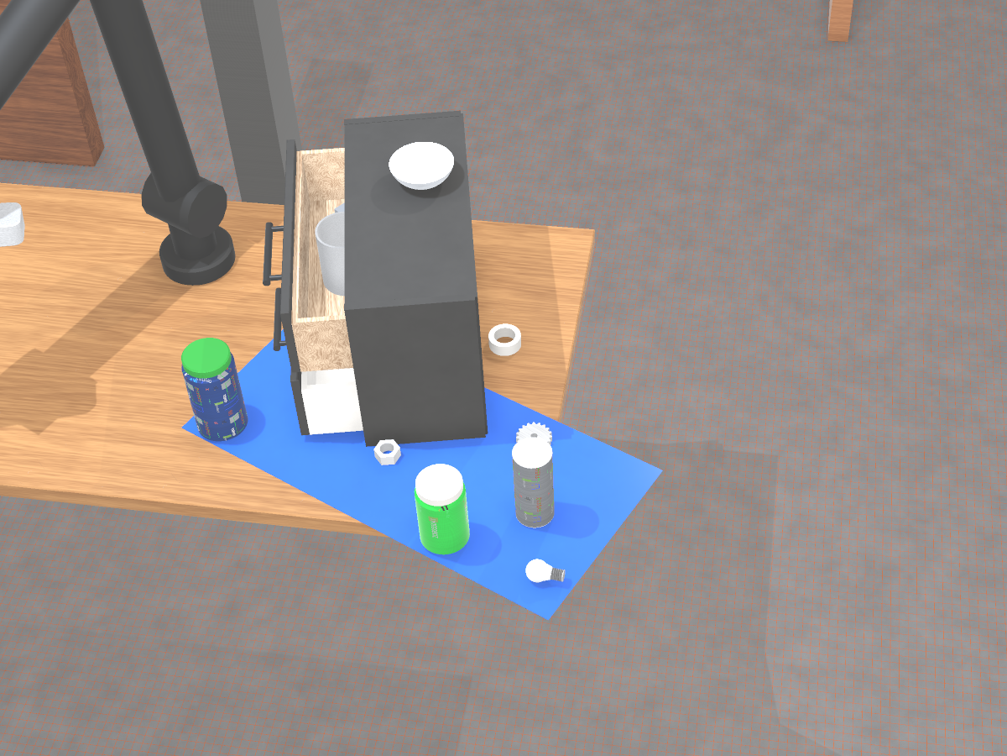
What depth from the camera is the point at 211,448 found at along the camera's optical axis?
2.367 meters

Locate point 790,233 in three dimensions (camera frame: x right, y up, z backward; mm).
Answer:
(658, 329, -3786)

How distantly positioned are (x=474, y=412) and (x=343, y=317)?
245 mm

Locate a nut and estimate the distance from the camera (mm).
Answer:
[384, 448], 2344 mm

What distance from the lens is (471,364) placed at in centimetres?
224.8

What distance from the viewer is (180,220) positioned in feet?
8.209

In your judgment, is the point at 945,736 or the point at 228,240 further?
the point at 945,736

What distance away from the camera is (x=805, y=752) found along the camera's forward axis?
9.451 ft

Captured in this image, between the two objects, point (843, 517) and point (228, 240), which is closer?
point (228, 240)

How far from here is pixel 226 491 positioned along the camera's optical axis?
2.312 metres

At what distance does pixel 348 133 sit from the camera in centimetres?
240.8

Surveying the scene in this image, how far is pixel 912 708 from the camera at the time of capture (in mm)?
2931

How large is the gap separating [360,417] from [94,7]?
665 mm

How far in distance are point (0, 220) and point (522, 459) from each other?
2.459 ft

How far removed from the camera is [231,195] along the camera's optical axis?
396.3 centimetres

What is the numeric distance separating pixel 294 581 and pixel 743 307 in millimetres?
1166

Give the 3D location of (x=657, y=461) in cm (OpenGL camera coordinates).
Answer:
(31.1, -16.9, -334.2)

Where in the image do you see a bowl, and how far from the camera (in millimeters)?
(421,165), 2344 millimeters

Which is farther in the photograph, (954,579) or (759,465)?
(759,465)
